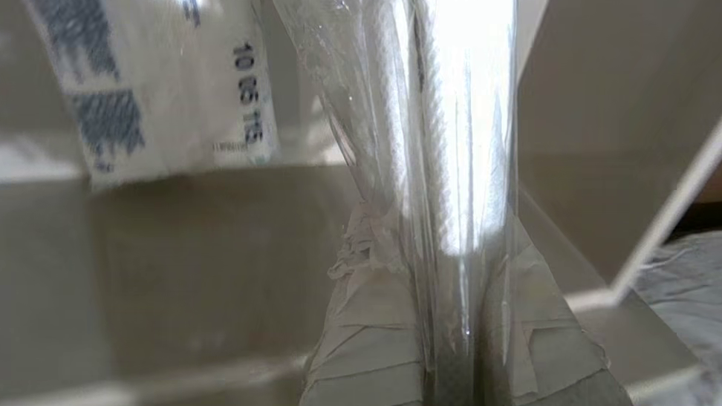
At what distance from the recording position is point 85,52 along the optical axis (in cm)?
20.5

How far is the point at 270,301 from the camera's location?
0.244 meters

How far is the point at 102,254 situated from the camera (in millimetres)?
249

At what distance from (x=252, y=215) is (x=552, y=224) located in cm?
19.8

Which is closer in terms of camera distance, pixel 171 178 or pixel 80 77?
pixel 80 77

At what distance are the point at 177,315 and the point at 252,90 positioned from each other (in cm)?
11.3

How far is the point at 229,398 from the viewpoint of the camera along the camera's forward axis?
0.204 m

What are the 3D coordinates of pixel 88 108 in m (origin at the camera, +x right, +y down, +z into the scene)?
(-0.120, -0.042, 0.221)

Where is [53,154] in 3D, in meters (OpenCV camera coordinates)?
(-0.168, -0.027, 0.273)

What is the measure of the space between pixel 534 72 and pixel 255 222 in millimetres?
212

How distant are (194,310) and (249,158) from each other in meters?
0.085

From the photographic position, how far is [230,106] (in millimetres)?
241

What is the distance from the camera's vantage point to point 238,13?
215mm

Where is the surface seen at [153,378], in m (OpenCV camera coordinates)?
(-0.087, 0.074, 0.204)

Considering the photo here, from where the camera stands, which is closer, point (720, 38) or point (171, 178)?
point (720, 38)

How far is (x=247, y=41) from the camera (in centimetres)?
22.4

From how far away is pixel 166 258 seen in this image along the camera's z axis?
0.829ft

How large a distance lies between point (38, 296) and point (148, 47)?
125 mm

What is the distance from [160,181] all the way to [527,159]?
9.68 inches

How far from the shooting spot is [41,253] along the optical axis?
24.5cm
